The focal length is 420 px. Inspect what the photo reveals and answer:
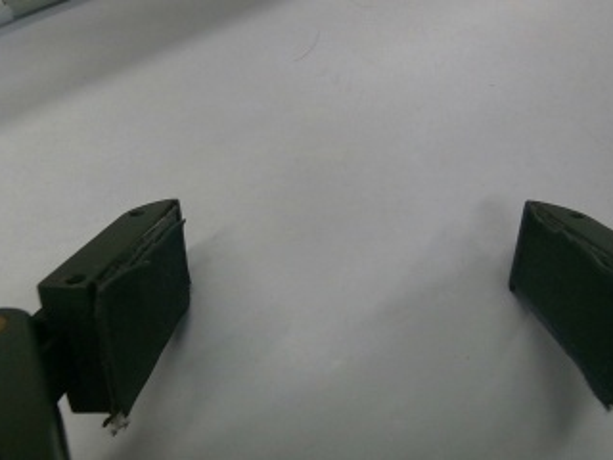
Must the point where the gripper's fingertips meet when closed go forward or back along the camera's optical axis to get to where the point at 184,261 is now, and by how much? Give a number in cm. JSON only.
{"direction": "back", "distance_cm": 1.9}

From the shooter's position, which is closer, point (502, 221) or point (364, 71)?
point (502, 221)

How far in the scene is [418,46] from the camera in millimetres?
139

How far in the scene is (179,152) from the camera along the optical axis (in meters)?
0.12

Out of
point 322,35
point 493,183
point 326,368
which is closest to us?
point 326,368

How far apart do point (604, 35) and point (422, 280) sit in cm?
11.6

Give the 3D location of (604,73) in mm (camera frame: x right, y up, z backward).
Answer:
(99, 52, -133)

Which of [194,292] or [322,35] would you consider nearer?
[194,292]

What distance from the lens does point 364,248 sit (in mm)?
108

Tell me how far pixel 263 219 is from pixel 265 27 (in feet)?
0.24

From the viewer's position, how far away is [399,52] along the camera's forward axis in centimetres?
13.7

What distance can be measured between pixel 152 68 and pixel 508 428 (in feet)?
0.47

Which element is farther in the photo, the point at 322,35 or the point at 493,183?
the point at 322,35

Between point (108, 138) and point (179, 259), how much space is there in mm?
58

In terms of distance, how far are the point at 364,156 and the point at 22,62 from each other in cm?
11.5

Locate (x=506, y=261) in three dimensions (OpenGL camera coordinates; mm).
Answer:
(52, -8, -106)

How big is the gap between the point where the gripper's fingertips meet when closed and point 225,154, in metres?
0.05

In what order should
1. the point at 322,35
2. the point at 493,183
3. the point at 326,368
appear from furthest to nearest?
1. the point at 322,35
2. the point at 493,183
3. the point at 326,368

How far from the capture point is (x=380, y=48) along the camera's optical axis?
0.453 ft

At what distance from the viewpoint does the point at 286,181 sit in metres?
0.12

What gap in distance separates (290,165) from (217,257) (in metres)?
0.03

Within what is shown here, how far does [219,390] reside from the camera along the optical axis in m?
0.09

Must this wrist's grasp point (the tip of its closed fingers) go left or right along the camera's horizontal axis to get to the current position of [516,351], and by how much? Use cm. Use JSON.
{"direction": "right", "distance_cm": 3.5}

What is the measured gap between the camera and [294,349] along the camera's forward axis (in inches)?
3.83

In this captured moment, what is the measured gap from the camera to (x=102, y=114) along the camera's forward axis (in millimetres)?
128

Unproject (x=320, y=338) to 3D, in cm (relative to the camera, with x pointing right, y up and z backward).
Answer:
(0.3, -2.6, -9.8)

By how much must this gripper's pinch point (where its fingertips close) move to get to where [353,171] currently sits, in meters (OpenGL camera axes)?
(-0.001, 0.019, -0.007)
